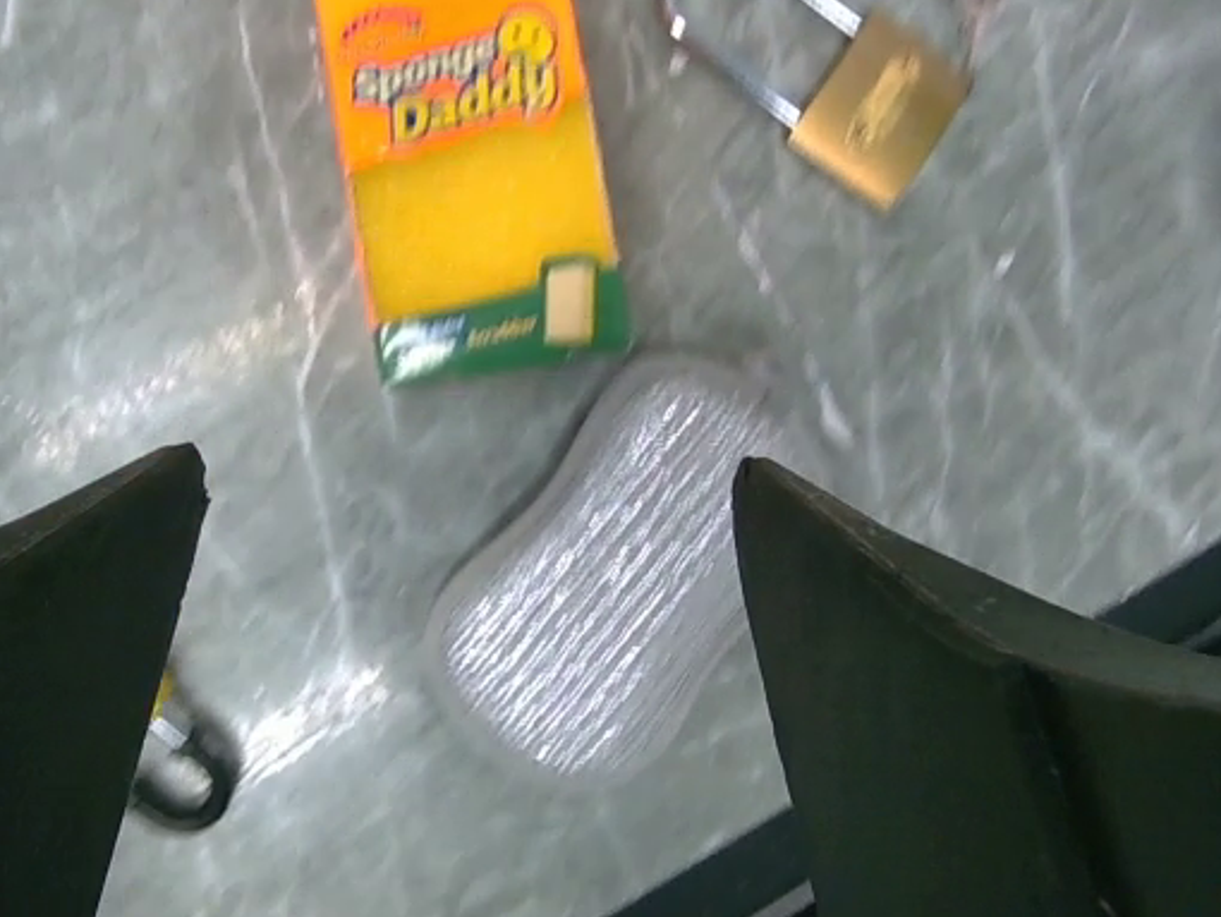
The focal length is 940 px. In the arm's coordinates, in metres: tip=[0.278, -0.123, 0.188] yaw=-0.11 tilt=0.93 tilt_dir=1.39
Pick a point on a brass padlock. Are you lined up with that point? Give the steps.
Brass padlock: pixel (872, 128)
Going straight down, the gripper lands at: (438, 438)
Error right in the image ≈ 0.148 m
Error up in the image ≈ 0.110 m
Image right, in the arm's axes = (cos(yaw), sin(yaw)) = (cos(-0.11), sin(-0.11)) = (0.994, -0.110)
Image up, in the arm's axes = (-sin(yaw), cos(yaw)) = (0.110, 0.994)
Move = error right * image right + error up * image up = 0.148 * (0.994, -0.110) + 0.110 * (0.110, 0.994) = (0.159, 0.093) m
New position = tip + move = (0.278, -0.123) + (0.159, 0.093) = (0.437, -0.030) m
Length of the move = sqrt(0.159^2 + 0.093^2) = 0.184 m
Lined up (within 0.02 m)? 0.184 >= 0.02, so no
